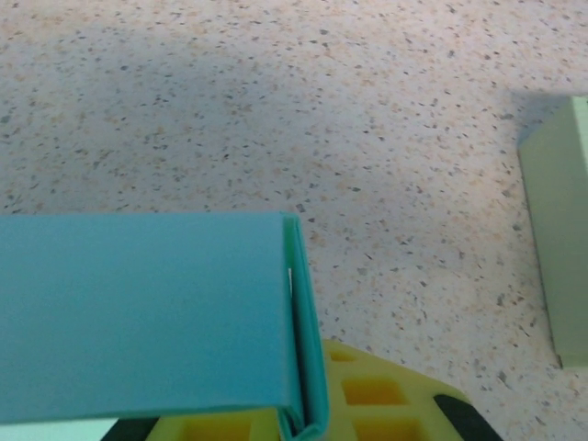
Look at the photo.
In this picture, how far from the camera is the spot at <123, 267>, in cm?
From the lens, the spot at <123, 267> is about 7.2 centimeters away.
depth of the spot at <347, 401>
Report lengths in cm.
Along the camera's viewing axis, the spot at <347, 401> is 7.0 centimeters out.
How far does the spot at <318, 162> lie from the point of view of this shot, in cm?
The z-distance from the camera to the spot at <318, 162> is 17.6 centimeters.
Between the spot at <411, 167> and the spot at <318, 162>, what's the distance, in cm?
As the crow flies, the spot at <411, 167> to the spot at <318, 162> is 4.6 centimeters.
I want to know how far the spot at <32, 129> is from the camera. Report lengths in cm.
The picture puts the spot at <32, 129> at a depth of 17.7 centimeters.
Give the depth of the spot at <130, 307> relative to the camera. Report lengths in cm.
From where the picture was taken, the spot at <130, 307> is about 6.4 centimeters away.
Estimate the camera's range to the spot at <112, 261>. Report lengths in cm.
Looking through the camera, the spot at <112, 261> is about 7.3 centimeters away.
